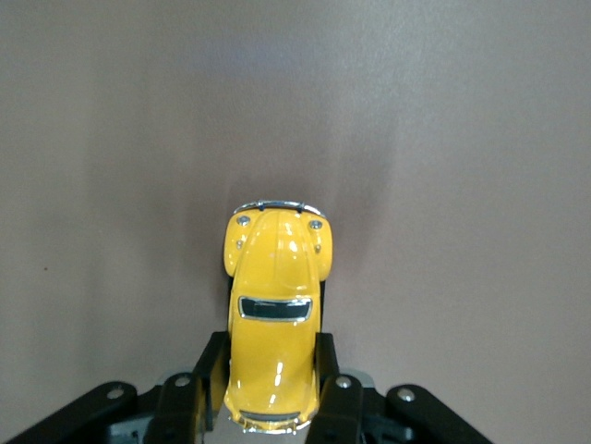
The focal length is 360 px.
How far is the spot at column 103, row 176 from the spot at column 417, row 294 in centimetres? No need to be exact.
16 centimetres
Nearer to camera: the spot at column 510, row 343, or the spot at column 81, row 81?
the spot at column 81, row 81
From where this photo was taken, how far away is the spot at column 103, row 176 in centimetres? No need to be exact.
16 centimetres
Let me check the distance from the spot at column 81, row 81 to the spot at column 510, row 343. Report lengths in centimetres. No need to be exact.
24 centimetres
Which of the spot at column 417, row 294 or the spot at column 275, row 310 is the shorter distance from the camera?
the spot at column 275, row 310
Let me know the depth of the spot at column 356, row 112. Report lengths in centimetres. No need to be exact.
16 centimetres
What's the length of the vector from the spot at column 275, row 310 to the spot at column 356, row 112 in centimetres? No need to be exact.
9 centimetres
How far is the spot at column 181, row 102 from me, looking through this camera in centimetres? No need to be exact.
16 centimetres
